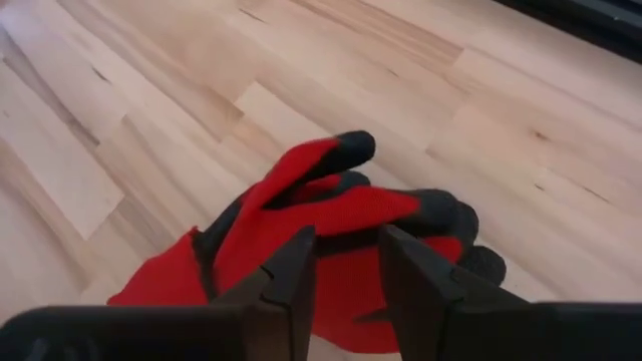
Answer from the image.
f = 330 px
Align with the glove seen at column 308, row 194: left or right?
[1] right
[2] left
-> [2]
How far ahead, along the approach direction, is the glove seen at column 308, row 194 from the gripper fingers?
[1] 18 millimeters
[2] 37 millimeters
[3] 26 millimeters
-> [2]
